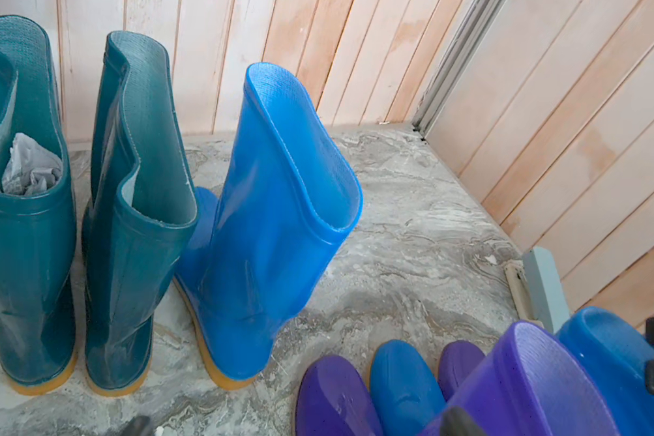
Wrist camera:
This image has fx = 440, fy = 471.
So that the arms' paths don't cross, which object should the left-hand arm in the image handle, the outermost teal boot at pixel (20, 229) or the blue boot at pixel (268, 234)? the outermost teal boot
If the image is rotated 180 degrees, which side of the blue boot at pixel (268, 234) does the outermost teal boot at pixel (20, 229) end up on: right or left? right
